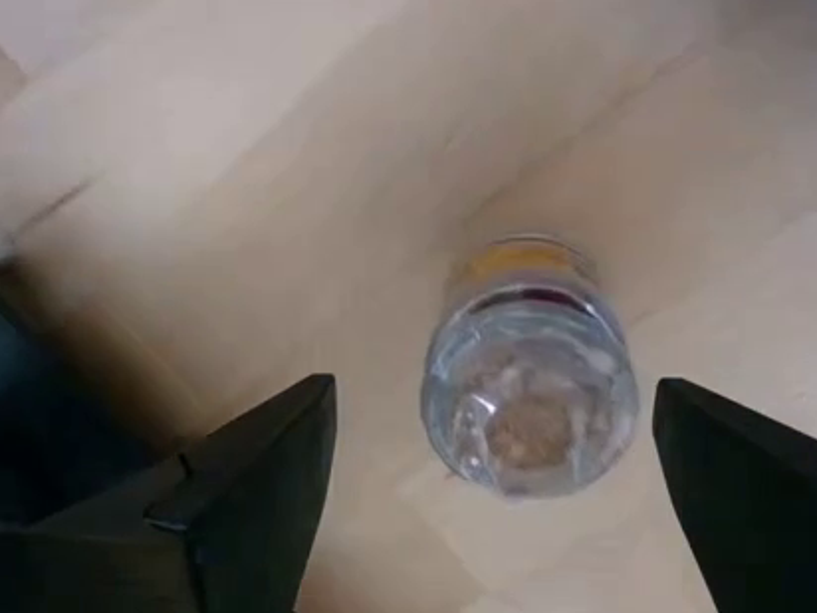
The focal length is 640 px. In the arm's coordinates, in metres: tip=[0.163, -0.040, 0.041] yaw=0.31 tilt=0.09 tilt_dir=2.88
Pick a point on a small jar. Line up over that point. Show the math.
Small jar: at (528, 395)
Spot straight below the gripper: (493, 403)
Error right in the picture ≈ 0.006 m
Error up in the picture ≈ 0.002 m
Picture right, in the arm's axes = (cos(yaw), sin(yaw)) = (cos(0.31), sin(0.31)) = (0.952, 0.305)
Picture up, in the arm's axes = (-sin(yaw), cos(yaw)) = (-0.305, 0.952)
Move = error right × picture right + error up × picture up = 0.006 × (0.952, 0.305) + 0.002 × (-0.305, 0.952) = (0.005, 0.004) m
Goal = tip + move = (0.163, -0.040) + (0.005, 0.004) = (0.168, -0.036) m
Length of the move = √(0.005² + 0.004²) = 0.006 m
Already lined up (within 0.02 m)? 0.006 < 0.02, so yes
